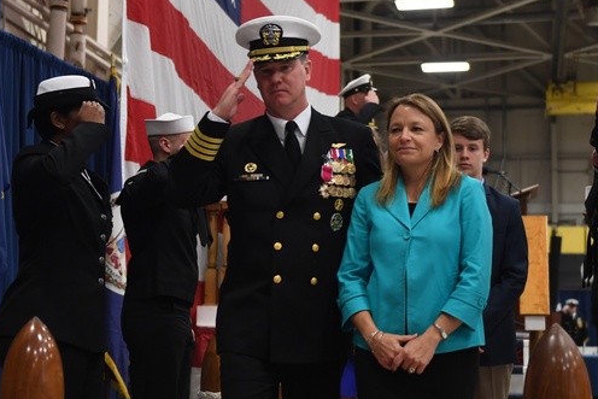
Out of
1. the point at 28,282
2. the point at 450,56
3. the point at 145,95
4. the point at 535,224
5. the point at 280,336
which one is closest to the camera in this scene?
the point at 280,336

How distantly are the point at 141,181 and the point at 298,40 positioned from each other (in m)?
1.03

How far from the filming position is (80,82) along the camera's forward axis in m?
3.62

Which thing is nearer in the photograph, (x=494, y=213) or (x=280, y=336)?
(x=280, y=336)

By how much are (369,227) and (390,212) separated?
7 centimetres

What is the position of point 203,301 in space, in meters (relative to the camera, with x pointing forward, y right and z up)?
(6.25, -0.54, -0.58)

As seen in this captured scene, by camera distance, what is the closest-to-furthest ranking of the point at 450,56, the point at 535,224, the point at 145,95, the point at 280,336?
the point at 280,336 → the point at 145,95 → the point at 535,224 → the point at 450,56

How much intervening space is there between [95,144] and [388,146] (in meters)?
0.94

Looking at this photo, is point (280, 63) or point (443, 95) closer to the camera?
point (280, 63)

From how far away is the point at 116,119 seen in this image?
18.7 feet

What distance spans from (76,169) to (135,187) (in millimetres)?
585

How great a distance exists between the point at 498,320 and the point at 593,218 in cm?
57

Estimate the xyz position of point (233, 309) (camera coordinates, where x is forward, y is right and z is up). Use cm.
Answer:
(297, -18, -29)

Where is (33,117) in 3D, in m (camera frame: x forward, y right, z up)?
(3.66, -0.89, 0.27)

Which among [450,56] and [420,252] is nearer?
[420,252]

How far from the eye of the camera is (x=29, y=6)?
852cm

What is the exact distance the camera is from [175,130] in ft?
13.9

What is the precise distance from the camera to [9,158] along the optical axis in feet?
17.6

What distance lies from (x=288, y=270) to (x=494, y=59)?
1943cm

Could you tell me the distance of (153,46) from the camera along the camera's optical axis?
13.9 feet

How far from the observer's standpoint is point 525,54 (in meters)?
21.8

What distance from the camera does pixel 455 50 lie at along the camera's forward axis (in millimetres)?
22629

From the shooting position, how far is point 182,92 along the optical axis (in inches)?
178
